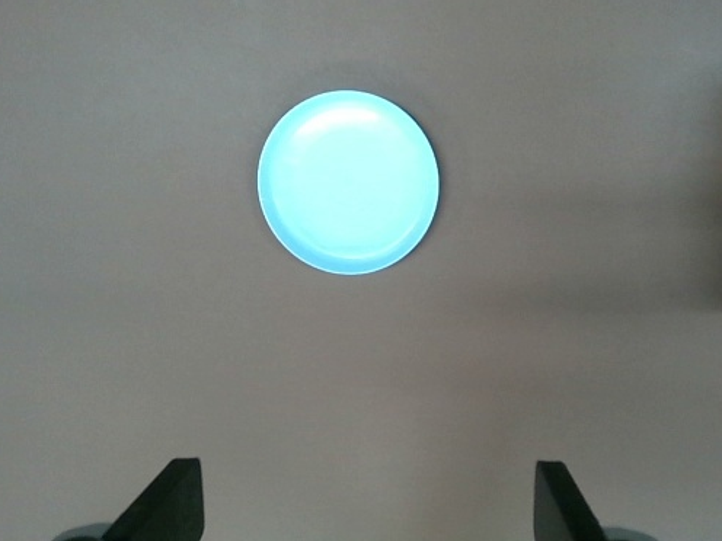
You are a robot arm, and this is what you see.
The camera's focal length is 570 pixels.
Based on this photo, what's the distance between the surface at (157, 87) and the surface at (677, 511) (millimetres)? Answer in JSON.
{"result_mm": 751}
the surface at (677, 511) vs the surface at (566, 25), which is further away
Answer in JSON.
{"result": "surface at (677, 511)"}
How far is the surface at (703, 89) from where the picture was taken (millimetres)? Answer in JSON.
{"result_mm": 524}
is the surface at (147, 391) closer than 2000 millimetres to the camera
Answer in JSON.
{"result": true}
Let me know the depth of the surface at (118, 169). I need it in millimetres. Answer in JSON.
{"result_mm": 624}
